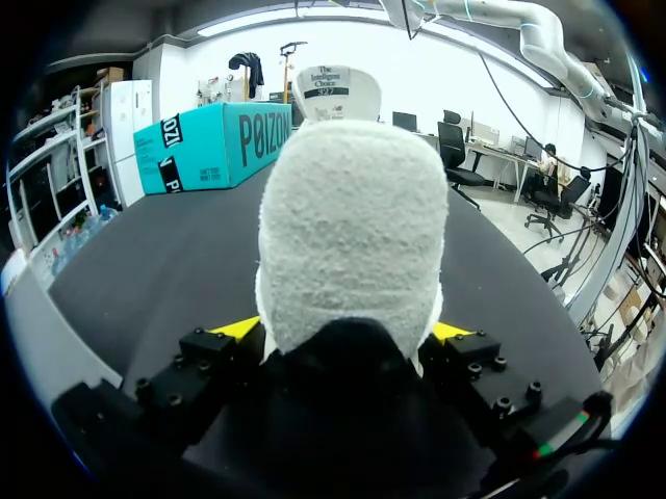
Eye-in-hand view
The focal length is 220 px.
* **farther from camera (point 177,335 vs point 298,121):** point 298,121
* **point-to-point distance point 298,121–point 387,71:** 1.44 metres
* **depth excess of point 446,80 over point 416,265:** 2.16 metres
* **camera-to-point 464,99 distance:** 2.34 metres
